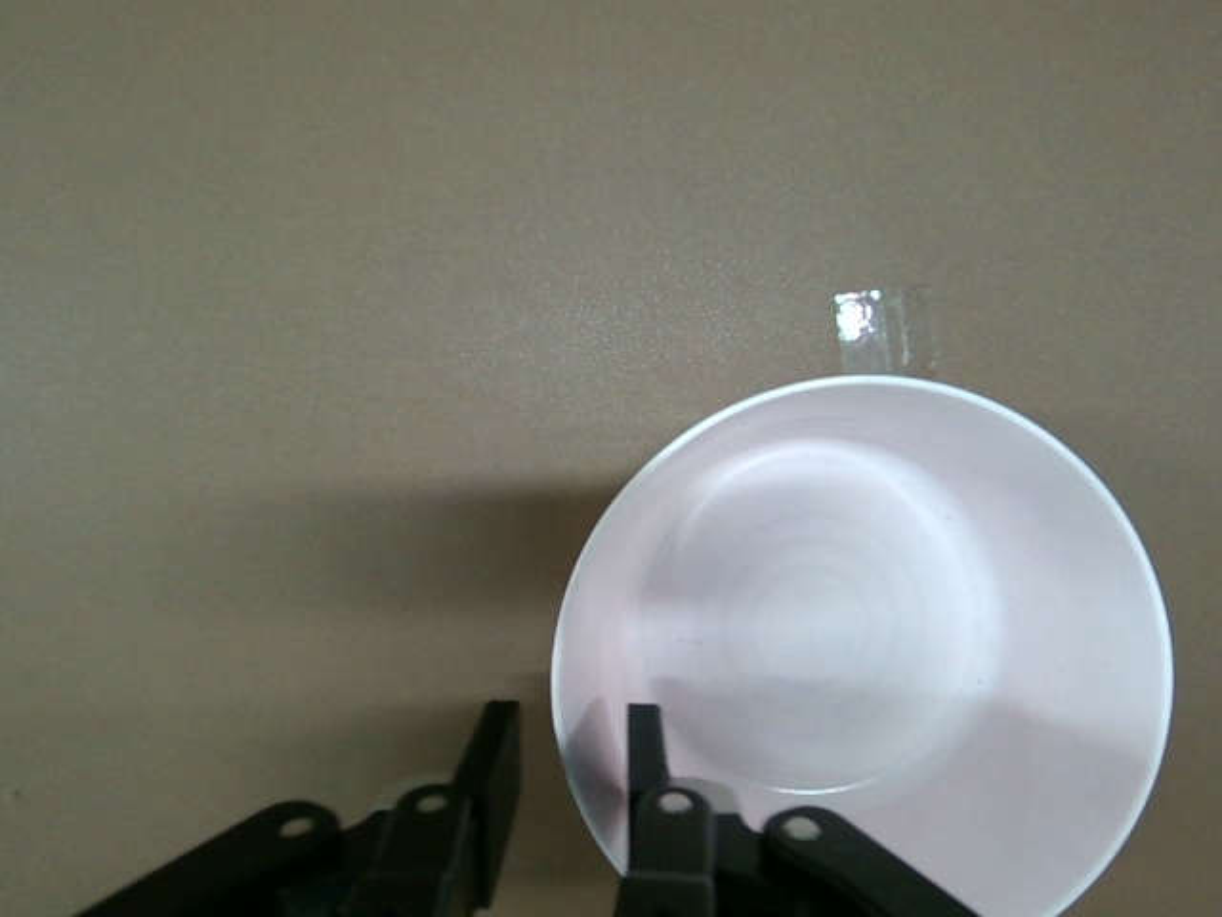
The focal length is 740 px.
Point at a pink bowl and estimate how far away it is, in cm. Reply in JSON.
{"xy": [860, 614], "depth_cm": 18.3}
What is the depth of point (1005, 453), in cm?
15.1
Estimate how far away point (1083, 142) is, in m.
0.17
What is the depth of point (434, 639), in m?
0.19
